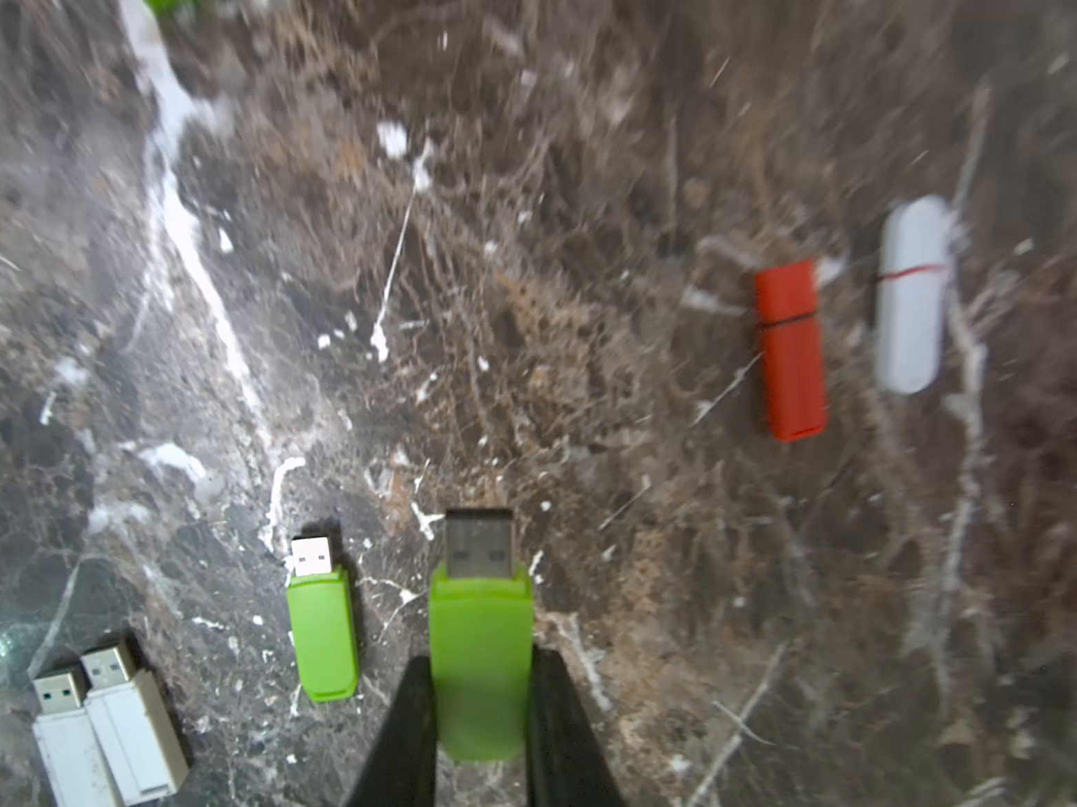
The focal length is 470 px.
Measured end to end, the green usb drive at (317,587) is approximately five centimetres.
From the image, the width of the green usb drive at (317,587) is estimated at two centimetres.
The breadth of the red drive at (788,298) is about two centimetres.
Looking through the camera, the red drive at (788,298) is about fifteen centimetres away.
